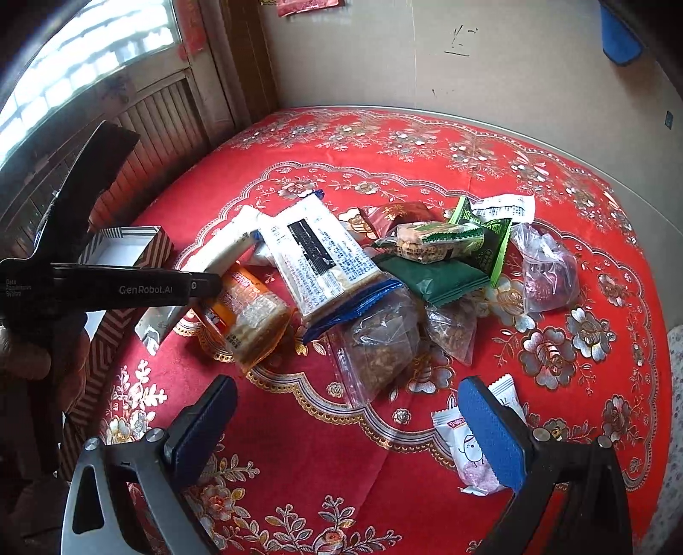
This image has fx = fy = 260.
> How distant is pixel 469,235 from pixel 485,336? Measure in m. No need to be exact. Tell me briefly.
A string stretched from pixel 485,336 to pixel 469,235 would measure 0.08 m.
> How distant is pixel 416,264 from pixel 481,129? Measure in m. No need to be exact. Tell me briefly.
A string stretched from pixel 481,129 to pixel 416,264 would measure 0.45 m.
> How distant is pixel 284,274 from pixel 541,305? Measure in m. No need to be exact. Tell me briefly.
A string stretched from pixel 541,305 to pixel 284,274 would measure 0.21 m.
